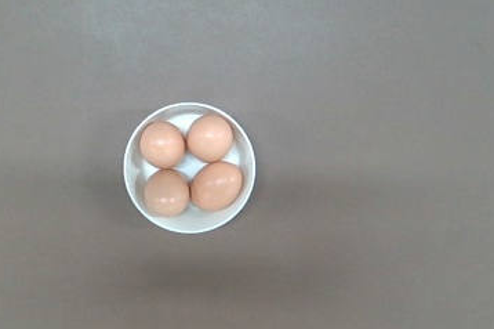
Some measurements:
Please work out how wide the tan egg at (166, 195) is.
0.040 m.
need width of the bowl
0.120 m.
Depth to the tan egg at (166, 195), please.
0.486 m.
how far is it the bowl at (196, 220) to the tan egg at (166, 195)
0.040 m.
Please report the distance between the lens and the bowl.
0.505 m.
